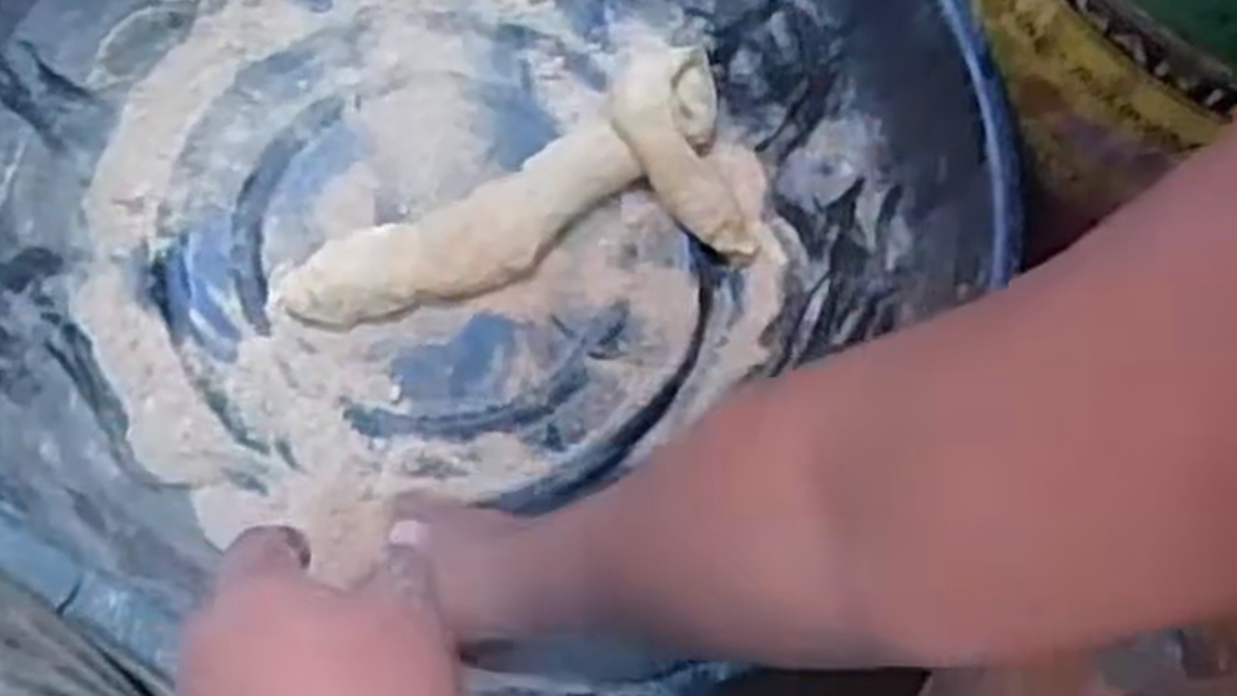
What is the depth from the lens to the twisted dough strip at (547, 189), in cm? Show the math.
Edges: (274, 286), (760, 201)
Real size parallel to the image plane ≈ 29.5 cm
Size in pixels = √((760 - 274)² + (286 - 201)²) = 493 px
Focal length ≈ 1290 px
Depth = focal length × real size / size in pixels = 1290 × 29.5 / 493 = 77.2 cm
